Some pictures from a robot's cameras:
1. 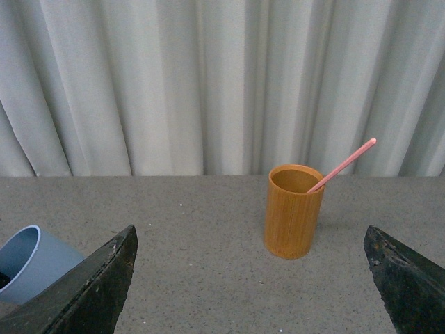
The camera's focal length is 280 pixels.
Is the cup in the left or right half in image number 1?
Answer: right
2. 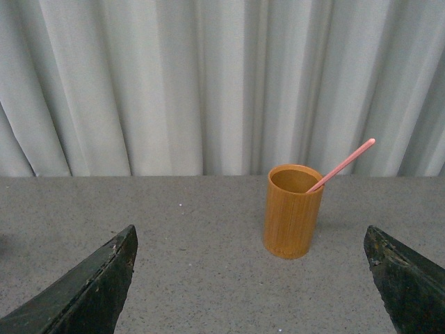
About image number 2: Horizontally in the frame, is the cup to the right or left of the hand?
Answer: right
